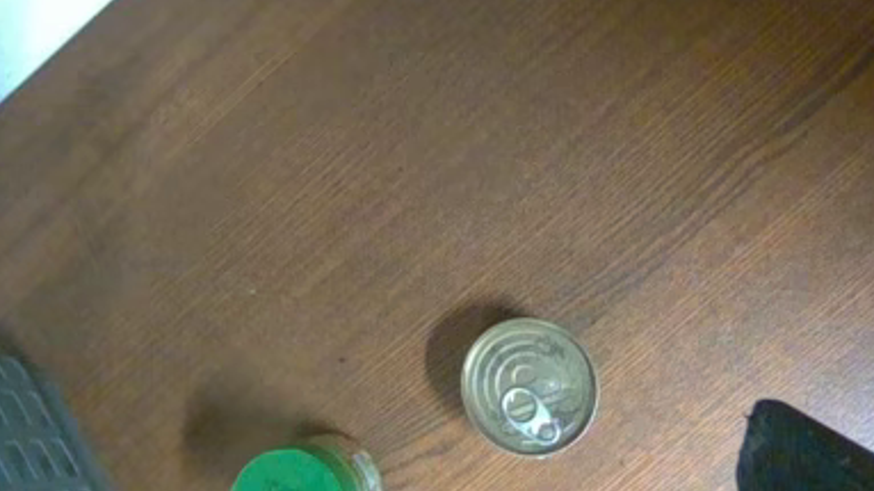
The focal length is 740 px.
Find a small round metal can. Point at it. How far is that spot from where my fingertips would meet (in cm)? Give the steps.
Where the fingertips would meet: pixel (361, 440), depth ≈ 9.5 cm
Small round metal can: pixel (530, 377), depth ≈ 41.7 cm
Ahead = object depth − fingertip depth = 41.7 − 9.5 = 32.2 cm
Right of the fingertips ≈ 9.5 cm
Down from the fingertips ≈ 8.3 cm
Distance = √(ahead² + right² + down²) = √(32.2² + 9.5² + 8.3²) = 34.6 cm
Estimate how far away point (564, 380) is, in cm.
41.2
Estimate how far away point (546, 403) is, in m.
0.412
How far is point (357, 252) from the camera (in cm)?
49.2
